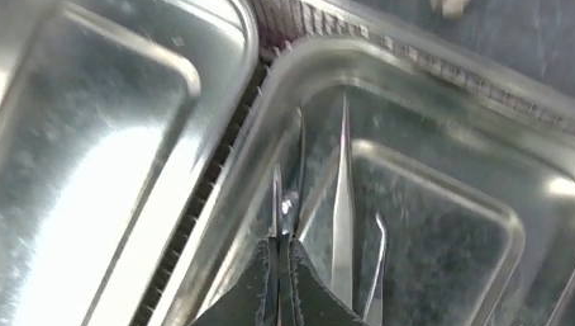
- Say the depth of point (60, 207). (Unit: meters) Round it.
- 0.27 meters
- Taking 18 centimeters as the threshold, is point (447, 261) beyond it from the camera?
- Yes
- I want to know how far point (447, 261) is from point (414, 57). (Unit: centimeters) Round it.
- 10 centimeters
